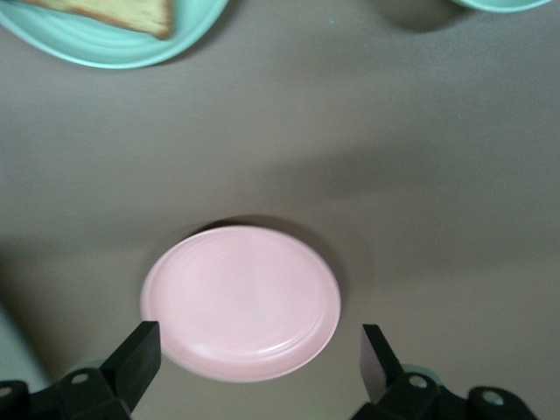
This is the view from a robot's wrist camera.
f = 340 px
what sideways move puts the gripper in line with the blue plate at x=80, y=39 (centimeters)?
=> Just about 13.9 cm to the left.
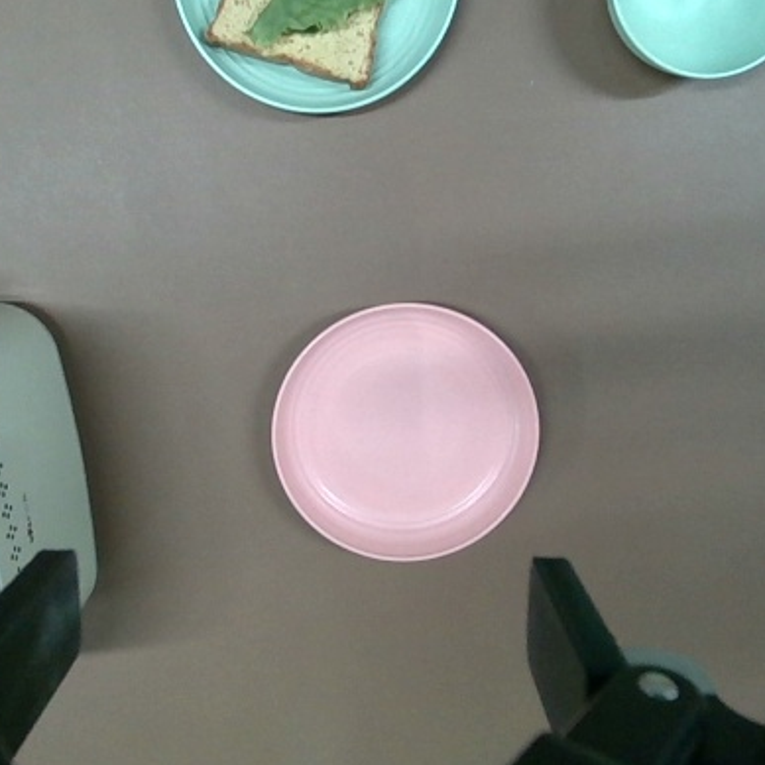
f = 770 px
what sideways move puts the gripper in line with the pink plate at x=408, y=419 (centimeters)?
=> Just about 5.1 cm to the right.
